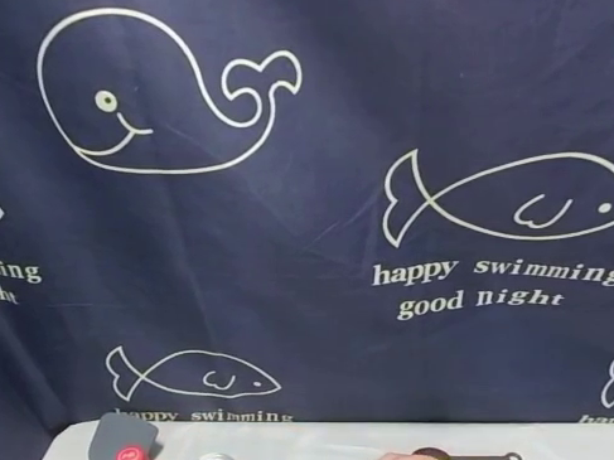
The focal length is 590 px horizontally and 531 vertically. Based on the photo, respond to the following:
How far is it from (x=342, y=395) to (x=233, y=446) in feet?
0.547

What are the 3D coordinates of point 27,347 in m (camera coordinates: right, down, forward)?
(-0.362, 0.169, 0.755)

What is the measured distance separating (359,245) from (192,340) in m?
0.253

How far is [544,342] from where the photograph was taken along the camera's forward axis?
66.9 centimetres

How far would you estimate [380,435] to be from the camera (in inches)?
29.56

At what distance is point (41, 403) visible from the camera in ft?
2.599

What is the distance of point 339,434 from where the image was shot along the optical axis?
29.94 inches

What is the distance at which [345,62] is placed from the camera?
20.27 inches

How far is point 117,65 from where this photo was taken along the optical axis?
1.673 ft

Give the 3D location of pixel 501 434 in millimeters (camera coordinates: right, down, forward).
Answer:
(254, 294, 736)

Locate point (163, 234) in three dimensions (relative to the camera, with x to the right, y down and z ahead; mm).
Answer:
(-145, 6, 610)

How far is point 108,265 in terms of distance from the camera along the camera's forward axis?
2.147 ft

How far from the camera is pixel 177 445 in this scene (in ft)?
2.539

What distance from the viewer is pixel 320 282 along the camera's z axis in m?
0.612
